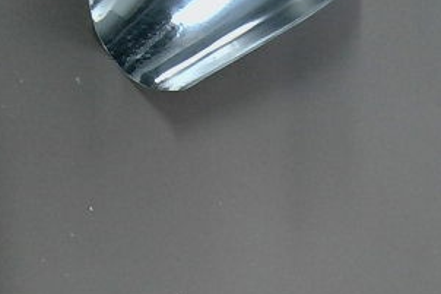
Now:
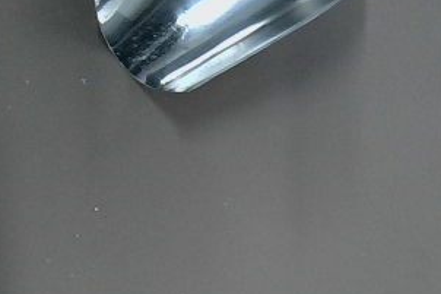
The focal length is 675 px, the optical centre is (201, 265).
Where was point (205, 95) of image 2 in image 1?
[199, 94]
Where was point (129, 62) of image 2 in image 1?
[123, 61]
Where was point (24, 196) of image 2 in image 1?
[18, 196]
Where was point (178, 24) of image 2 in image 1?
[173, 22]
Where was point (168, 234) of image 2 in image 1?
[163, 234]
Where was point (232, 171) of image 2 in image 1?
[227, 170]
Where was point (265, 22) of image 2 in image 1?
[259, 21]
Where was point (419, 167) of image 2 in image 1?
[415, 166]
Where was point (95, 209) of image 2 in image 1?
[90, 209]
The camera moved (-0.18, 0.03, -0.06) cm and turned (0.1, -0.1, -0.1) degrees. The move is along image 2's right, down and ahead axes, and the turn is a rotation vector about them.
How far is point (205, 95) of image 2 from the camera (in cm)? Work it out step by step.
Match in image 1: (199, 94)
Lens distortion: small
Corrected for the turn = (199, 94) rotated by (-0.1, 0.1, 0.1) degrees = (200, 95)
Shift in x = 200 - 205 = -5 px, too small to triangulate
Depth by eye: about 33.6 cm
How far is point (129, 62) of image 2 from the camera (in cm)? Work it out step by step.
Match in image 1: (123, 61)
Lens distortion: small
Corrected for the turn = (123, 61) rotated by (-0.1, 0.1, 0.1) degrees = (125, 62)
Shift in x = 125 - 129 = -4 px, too small to triangulate
Depth by eye: about 32.6 cm
